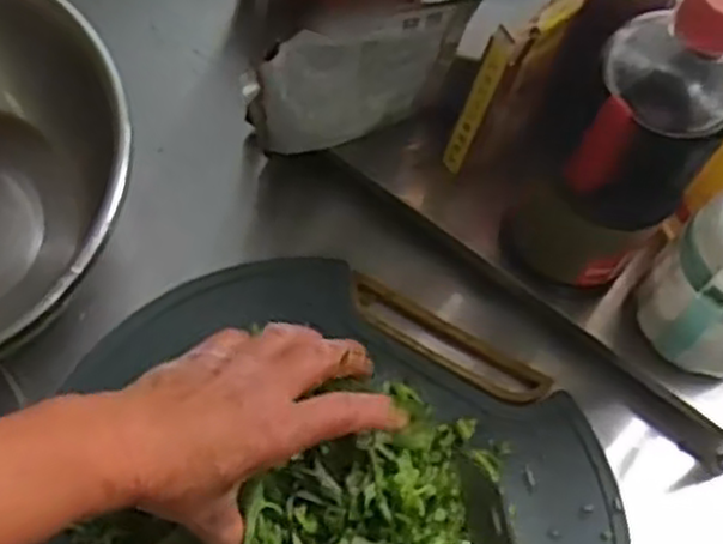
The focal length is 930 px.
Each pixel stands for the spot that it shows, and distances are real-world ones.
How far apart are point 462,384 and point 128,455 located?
273 mm

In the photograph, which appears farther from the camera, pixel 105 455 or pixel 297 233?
pixel 297 233

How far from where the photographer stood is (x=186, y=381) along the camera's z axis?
445mm

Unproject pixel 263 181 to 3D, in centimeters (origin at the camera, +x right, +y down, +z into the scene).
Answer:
(-7.5, -6.9, 71.1)

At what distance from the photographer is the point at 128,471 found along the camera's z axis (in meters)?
0.386

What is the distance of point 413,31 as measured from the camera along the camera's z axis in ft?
1.738

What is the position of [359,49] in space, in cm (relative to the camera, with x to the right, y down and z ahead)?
(-0.1, -12.9, 54.0)

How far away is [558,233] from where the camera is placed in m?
0.563

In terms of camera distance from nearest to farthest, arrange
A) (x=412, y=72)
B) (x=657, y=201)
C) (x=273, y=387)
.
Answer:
(x=273, y=387)
(x=657, y=201)
(x=412, y=72)

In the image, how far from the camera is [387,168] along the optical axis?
2.176 feet

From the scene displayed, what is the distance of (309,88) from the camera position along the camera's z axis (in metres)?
0.548

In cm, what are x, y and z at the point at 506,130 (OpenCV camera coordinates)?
(9.5, -9.3, 60.9)

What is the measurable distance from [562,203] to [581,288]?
87mm

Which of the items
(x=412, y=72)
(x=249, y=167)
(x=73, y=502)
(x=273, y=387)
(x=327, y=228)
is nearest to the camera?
(x=73, y=502)

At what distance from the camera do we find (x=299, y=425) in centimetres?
44.2

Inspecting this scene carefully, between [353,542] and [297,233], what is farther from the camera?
[297,233]

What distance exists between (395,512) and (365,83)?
0.261 metres

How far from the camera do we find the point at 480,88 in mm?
563

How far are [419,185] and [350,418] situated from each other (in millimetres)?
263

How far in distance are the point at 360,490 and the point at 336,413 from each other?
0.201ft

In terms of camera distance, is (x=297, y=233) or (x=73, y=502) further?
(x=297, y=233)

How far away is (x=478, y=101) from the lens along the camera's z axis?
0.572 meters

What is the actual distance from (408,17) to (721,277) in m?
0.224
